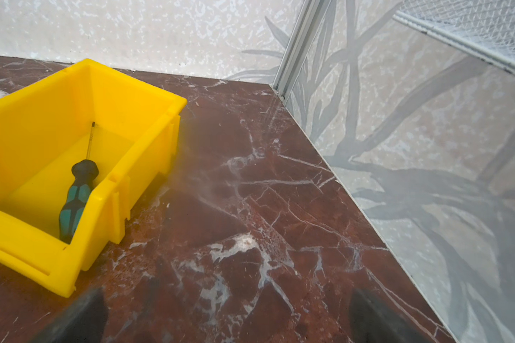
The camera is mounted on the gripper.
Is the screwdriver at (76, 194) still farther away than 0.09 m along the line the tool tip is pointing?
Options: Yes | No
Yes
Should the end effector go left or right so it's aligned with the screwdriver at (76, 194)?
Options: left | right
left
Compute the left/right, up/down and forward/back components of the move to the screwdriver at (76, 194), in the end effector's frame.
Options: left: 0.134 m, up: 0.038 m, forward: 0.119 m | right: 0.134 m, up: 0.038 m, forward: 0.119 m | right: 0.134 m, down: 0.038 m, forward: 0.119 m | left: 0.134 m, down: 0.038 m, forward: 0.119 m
left: 0.134 m, down: 0.038 m, forward: 0.119 m
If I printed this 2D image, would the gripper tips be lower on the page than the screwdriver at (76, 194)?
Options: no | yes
yes
